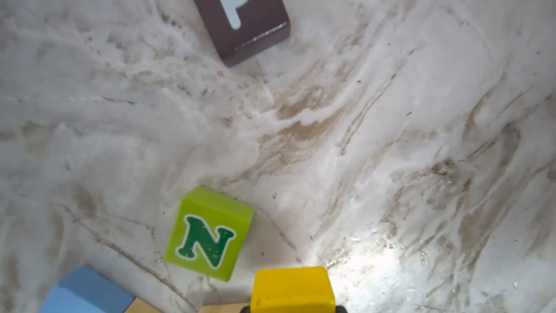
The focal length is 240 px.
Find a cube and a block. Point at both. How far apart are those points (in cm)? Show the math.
Cube: pixel (292, 300), depth ~ 8.5 cm
Block: pixel (213, 219), depth ~ 9.9 cm
Gap in the image plane ~ 4.1 cm
Depth gap = 9.9 - 8.5 = 1.4 cm
Straight-line distance = sqrt(gap in the image plane**2 + depth gap**2) = sqrt(4.1**2 + 1.4**2) = 4.3 cm
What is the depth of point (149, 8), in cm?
9.9
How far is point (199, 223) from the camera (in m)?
0.10
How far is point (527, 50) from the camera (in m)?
0.11
